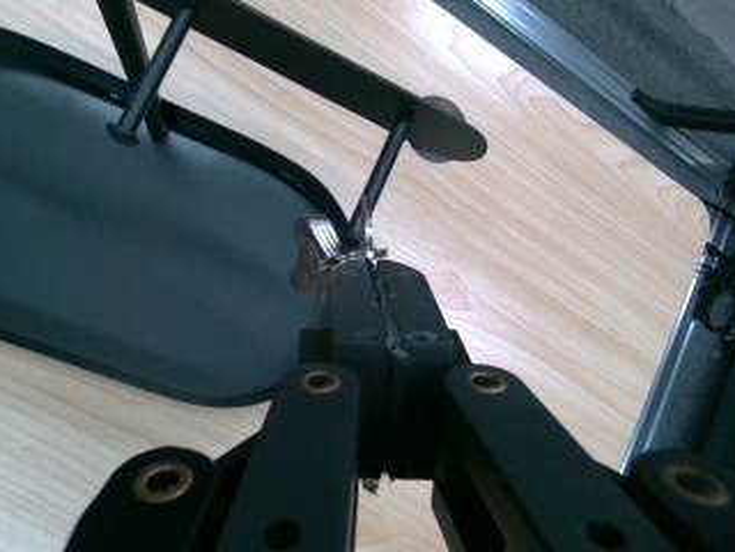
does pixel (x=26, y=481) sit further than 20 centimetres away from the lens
yes
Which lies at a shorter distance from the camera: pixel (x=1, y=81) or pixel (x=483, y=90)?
pixel (x=1, y=81)
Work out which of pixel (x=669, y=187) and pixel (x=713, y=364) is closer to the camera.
pixel (x=669, y=187)
